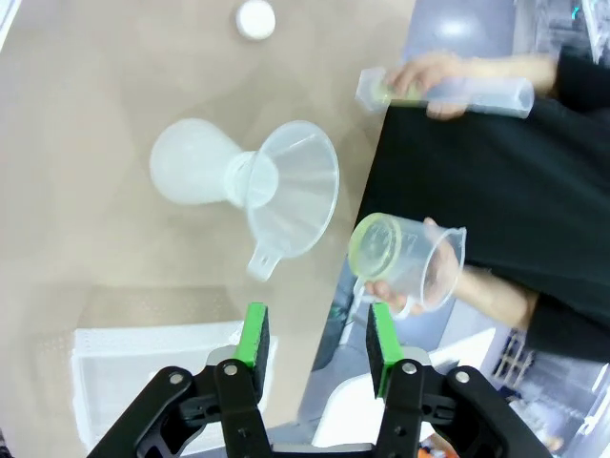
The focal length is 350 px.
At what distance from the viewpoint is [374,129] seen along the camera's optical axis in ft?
1.929

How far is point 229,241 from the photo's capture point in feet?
1.556

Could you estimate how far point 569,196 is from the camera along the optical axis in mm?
370

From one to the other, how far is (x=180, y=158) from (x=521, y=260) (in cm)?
47.3

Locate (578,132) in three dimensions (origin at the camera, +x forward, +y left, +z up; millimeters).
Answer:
(358, -377, 142)

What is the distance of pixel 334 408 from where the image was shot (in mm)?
794

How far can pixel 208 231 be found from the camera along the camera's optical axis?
1.473 ft

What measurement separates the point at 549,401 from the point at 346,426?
21.208ft

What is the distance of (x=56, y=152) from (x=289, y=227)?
274mm

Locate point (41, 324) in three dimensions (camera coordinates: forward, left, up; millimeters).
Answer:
(327, 331, -113)

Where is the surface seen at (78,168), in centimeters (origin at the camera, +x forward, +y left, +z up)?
(32.1, 25.6, 7.4)

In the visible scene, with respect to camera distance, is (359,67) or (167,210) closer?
(167,210)

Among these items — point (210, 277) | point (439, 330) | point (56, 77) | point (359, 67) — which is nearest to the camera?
point (56, 77)

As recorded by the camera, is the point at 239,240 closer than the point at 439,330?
Yes

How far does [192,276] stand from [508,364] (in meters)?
6.726

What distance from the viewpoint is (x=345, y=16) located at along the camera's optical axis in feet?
1.567

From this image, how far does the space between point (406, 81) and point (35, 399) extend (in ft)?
2.172

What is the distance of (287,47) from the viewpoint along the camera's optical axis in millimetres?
436

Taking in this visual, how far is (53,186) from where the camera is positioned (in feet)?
1.007

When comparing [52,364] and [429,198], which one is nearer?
[52,364]

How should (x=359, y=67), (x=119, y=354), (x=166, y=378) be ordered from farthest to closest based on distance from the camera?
(x=359, y=67) > (x=119, y=354) > (x=166, y=378)

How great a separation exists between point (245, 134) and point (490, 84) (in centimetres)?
31.0

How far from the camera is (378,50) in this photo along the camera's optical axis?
54.1cm
